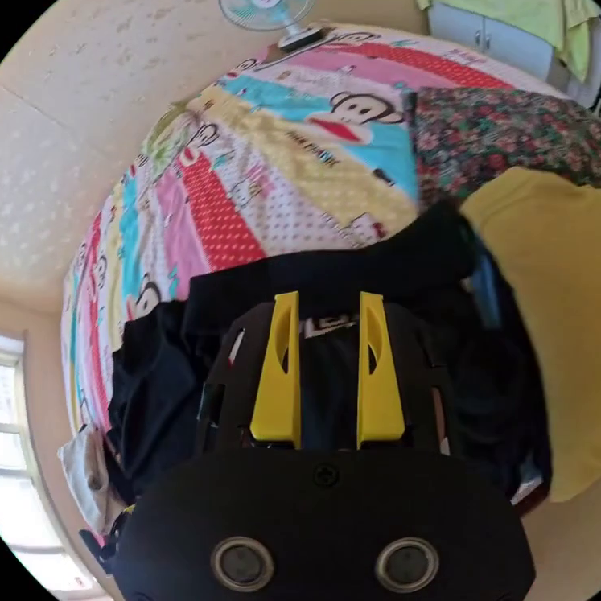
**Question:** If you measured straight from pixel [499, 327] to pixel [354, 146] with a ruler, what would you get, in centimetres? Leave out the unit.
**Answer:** 39.7

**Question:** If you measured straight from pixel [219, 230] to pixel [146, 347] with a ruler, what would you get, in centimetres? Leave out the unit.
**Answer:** 32.5

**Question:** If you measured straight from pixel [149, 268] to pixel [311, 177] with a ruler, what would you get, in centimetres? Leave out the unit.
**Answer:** 52.3

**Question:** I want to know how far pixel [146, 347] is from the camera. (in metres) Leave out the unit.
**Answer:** 0.467

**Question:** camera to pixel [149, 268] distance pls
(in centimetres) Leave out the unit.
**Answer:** 58.4

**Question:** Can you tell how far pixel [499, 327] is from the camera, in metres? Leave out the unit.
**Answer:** 0.202

